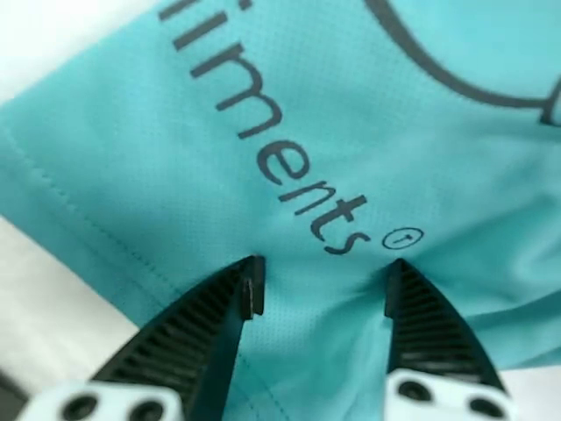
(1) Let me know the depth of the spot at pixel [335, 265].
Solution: 4.9 in
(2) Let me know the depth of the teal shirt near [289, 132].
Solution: 4.0 in
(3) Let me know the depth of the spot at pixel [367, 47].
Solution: 3.5 in
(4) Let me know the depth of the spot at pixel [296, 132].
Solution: 4.0 in
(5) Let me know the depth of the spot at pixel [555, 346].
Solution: 5.3 in
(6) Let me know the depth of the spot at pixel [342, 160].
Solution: 4.1 in
